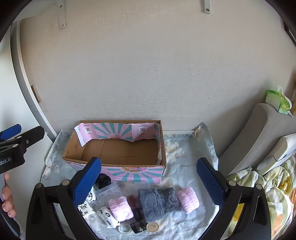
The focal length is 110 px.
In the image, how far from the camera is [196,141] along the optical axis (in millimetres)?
411

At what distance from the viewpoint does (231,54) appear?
7.87 inches

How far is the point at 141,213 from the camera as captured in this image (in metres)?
0.23

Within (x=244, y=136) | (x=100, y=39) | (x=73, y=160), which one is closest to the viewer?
(x=100, y=39)

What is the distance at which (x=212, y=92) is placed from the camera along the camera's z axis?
29.2 centimetres

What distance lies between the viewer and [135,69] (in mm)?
257

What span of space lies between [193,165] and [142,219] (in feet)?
0.77

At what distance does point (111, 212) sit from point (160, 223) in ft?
0.44

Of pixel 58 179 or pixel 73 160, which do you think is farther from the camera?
pixel 58 179

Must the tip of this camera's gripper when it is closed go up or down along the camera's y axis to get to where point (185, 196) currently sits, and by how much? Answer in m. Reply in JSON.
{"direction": "down", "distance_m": 0.149}

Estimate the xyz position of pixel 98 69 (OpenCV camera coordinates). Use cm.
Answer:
(-13.0, -15.0, 25.2)

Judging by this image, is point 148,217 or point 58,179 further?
point 58,179

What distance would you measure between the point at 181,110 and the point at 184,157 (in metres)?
0.16

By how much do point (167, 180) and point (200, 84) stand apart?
11.69 inches

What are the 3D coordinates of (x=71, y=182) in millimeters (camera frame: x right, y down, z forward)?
(-56, 42, 62)

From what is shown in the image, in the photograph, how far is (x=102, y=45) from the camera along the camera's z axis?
0.21 meters

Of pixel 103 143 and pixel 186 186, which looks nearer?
pixel 186 186

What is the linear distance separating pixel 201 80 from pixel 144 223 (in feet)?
1.36

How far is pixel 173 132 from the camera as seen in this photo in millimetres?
411

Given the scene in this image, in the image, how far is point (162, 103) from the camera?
0.33 m

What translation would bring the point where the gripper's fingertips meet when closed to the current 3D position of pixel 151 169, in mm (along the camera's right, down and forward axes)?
(7, 67, 130)

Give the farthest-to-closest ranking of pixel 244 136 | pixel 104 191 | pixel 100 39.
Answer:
pixel 244 136 → pixel 104 191 → pixel 100 39

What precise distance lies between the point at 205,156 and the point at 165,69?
0.30 metres

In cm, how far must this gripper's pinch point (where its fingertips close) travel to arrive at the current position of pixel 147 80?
21.6

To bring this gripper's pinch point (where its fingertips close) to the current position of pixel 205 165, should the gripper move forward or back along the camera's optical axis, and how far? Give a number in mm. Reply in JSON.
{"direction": "back", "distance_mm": 42}

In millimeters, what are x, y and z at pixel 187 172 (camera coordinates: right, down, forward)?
(127, 151, 329)

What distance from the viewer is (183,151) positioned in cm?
38.8
